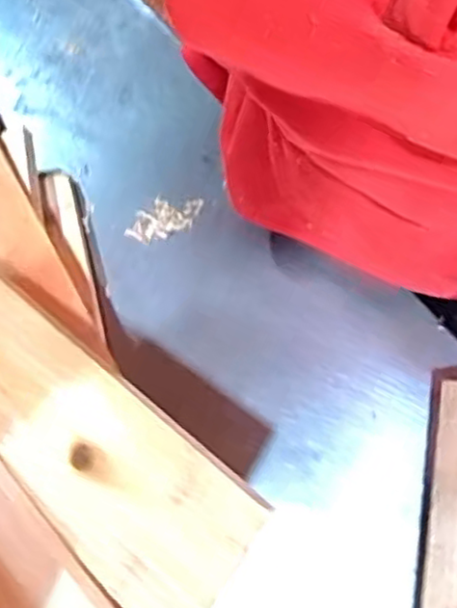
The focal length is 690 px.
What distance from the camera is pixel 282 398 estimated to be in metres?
0.485

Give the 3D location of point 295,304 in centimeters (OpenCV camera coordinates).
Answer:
(4.8, 0.0, 50.1)

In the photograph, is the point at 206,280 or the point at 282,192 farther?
the point at 206,280

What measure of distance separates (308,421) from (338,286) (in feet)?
0.315

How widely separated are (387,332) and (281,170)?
5.58 inches

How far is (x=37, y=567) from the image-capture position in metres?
0.341

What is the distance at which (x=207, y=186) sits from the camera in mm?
521

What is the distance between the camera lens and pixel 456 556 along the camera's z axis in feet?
1.348

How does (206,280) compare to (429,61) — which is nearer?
(429,61)

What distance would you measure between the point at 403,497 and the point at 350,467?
0.038m

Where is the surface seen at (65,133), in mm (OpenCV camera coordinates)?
(-131, -137, 542)

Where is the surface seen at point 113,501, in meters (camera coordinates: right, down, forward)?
(-0.056, 0.094, 0.350)

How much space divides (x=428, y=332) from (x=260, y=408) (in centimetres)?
12.8

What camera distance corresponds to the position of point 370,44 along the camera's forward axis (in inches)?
7.28

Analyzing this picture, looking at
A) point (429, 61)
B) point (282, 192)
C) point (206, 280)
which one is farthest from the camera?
point (206, 280)

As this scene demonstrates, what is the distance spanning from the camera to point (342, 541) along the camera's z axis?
0.459 m

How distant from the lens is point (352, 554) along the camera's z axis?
0.457m

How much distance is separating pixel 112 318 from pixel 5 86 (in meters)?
0.227

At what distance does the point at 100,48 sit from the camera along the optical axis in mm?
560

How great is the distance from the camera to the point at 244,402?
486 millimetres

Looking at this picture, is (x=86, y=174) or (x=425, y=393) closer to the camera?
(x=425, y=393)

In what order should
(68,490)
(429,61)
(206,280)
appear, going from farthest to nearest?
(206,280) → (68,490) → (429,61)

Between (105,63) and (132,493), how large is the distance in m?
0.362
